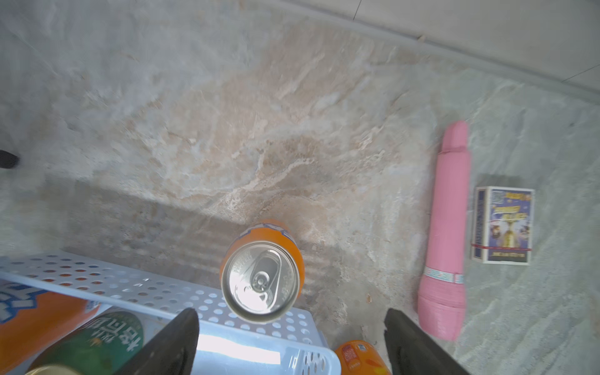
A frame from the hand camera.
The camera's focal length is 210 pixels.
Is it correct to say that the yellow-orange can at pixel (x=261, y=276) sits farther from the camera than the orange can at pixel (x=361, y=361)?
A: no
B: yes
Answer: A: no
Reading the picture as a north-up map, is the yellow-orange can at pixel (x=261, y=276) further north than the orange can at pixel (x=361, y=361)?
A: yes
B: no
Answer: A: yes
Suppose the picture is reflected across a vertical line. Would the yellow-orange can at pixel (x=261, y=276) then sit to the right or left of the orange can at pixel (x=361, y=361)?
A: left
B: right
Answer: B: right
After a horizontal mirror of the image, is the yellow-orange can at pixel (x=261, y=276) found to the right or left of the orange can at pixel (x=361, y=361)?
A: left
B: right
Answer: B: right
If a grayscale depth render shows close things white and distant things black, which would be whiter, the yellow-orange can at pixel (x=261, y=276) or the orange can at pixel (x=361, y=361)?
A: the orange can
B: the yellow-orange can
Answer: B: the yellow-orange can
